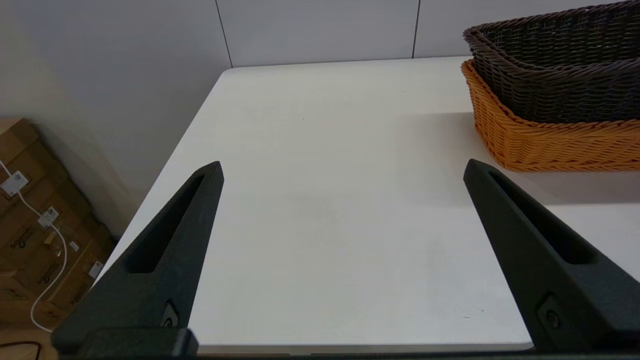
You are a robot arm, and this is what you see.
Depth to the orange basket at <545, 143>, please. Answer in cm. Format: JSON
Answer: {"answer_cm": 34.7}
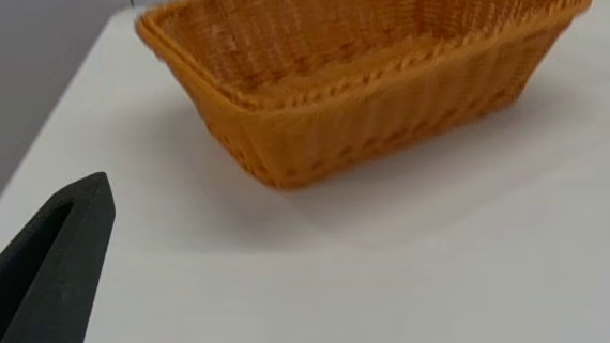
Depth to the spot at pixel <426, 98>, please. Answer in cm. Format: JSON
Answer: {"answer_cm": 45.6}
